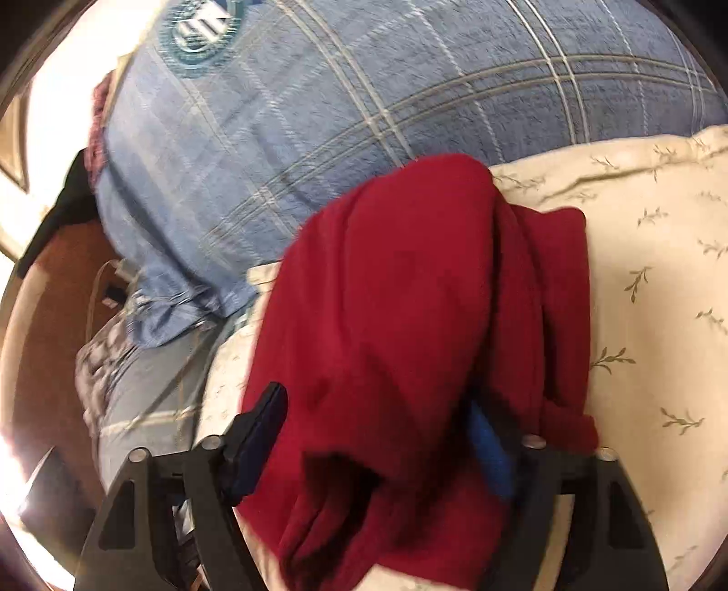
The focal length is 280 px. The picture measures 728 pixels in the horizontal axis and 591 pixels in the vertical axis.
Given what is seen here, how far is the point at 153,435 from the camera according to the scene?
0.30m

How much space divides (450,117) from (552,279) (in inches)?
5.09

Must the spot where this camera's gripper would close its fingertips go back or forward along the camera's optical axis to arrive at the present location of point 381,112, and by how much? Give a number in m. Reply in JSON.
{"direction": "forward", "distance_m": 0.036}

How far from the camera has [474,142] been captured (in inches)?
6.32

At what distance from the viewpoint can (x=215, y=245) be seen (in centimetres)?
31.9

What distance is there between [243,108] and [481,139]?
208mm

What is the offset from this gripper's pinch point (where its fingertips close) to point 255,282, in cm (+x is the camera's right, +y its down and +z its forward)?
(-14.6, -7.2, 21.2)

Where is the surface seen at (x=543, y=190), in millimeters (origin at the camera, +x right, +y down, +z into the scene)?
(111, -76, 140)

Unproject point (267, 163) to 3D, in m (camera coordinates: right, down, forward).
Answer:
(-0.093, -0.136, 0.223)

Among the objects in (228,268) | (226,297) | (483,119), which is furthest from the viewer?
(226,297)

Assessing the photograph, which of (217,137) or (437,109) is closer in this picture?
(437,109)

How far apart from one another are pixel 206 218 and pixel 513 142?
0.33 m

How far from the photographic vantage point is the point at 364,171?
0.20 metres

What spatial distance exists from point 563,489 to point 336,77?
0.26 metres

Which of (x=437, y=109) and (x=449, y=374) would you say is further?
(x=437, y=109)

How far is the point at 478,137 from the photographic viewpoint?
156 millimetres

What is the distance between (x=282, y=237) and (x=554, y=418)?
0.918ft

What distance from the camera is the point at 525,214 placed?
0.426ft

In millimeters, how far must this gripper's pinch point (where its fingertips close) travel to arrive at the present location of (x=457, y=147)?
168

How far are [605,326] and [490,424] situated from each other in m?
0.07

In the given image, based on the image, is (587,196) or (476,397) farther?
(587,196)

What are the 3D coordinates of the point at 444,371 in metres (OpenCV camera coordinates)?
(0.024, 0.020, 0.085)

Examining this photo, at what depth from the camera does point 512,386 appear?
0.280 ft

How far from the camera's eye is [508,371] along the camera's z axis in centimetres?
8.7

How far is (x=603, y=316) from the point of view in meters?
0.09

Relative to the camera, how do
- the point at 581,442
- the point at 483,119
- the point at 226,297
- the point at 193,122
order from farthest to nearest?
the point at 226,297, the point at 193,122, the point at 483,119, the point at 581,442

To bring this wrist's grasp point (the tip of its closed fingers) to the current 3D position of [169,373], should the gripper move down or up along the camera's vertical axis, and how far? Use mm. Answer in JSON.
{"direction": "down", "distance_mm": 66}
